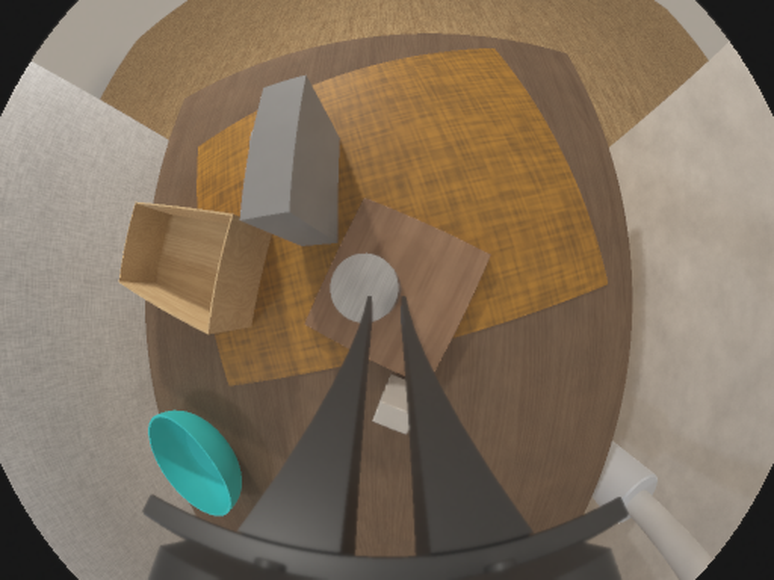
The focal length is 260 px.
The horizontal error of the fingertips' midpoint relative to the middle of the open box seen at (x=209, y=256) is 9 inches.
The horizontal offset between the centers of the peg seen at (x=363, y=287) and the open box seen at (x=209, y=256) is 8 inches.
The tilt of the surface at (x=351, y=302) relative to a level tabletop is 0°.
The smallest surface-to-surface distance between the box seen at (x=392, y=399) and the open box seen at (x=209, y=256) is 6 inches.
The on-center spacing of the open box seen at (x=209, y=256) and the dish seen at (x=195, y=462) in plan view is 10 inches.
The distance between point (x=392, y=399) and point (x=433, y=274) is 4 inches.
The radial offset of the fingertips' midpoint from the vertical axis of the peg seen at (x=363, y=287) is 1 inch.
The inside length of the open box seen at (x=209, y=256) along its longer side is 7 inches.
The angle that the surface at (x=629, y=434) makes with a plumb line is 0°.
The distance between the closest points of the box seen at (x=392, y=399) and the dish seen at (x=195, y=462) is 7 inches.
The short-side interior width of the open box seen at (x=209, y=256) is 4 inches.
